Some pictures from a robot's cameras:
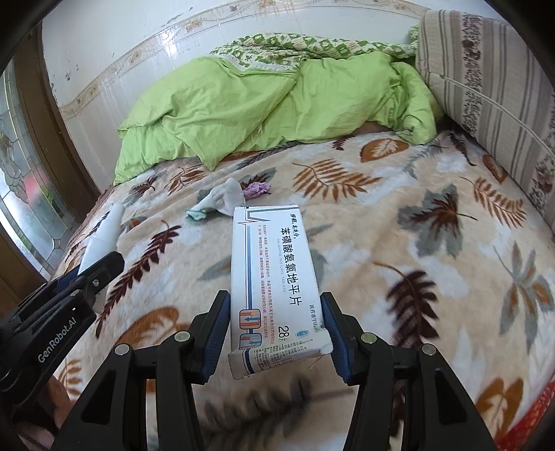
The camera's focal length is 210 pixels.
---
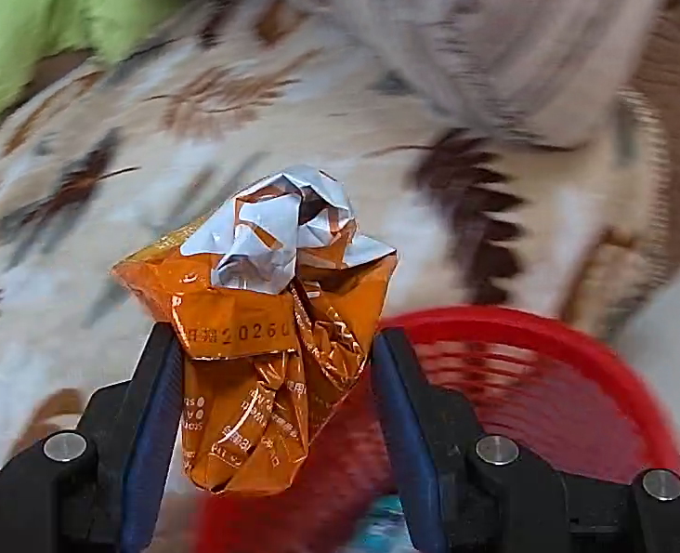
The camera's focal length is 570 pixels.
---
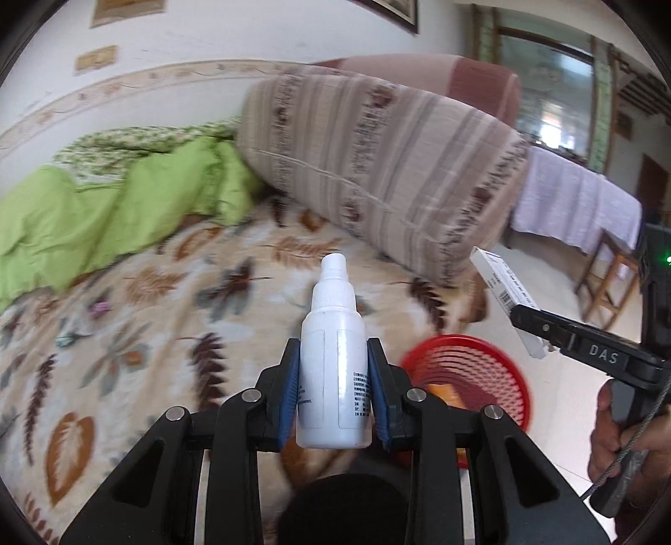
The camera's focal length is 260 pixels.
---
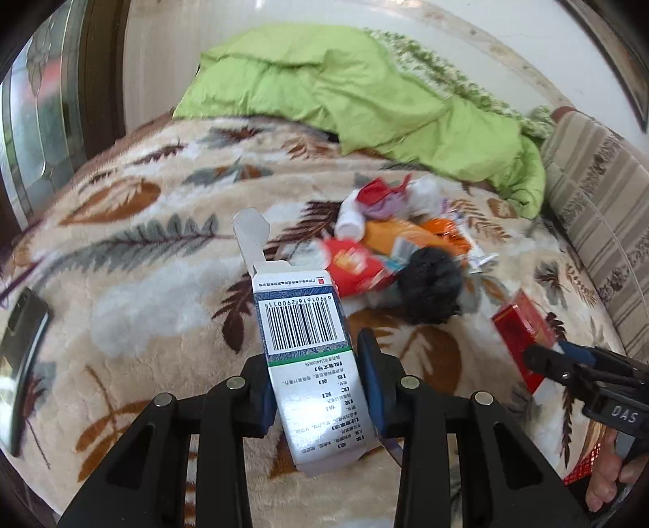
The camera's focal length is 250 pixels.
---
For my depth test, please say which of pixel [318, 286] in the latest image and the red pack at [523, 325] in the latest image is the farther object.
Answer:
the red pack at [523, 325] in the latest image
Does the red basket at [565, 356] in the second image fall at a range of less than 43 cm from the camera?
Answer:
yes
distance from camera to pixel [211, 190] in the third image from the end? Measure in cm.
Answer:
41.7 cm
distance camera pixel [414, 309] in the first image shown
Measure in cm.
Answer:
16.4 cm
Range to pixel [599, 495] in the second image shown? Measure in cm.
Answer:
7.7 cm
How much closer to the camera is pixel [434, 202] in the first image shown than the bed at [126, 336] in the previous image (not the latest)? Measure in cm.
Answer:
7.5 cm
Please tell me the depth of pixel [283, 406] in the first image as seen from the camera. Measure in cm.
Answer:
13.3 cm
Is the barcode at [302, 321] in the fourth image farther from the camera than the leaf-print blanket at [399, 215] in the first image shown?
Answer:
no
